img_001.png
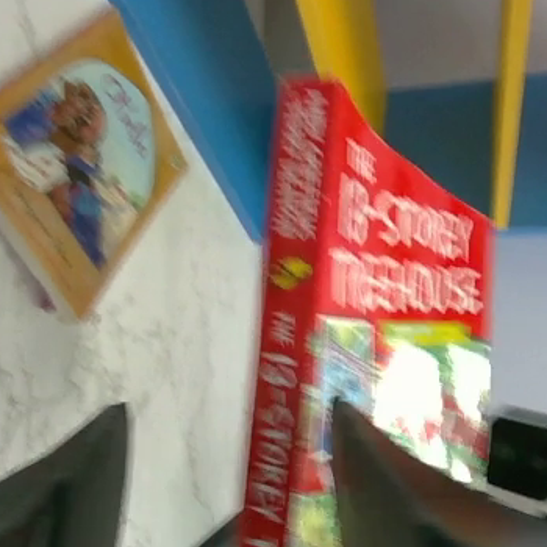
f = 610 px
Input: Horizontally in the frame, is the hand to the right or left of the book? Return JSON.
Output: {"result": "right"}
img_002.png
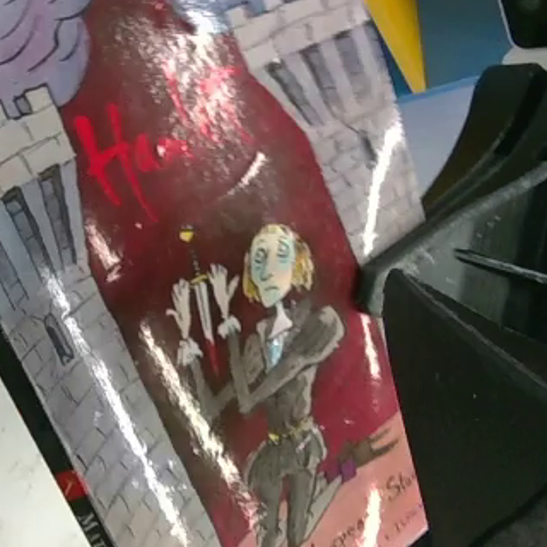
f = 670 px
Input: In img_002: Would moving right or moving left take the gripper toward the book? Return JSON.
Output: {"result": "left"}
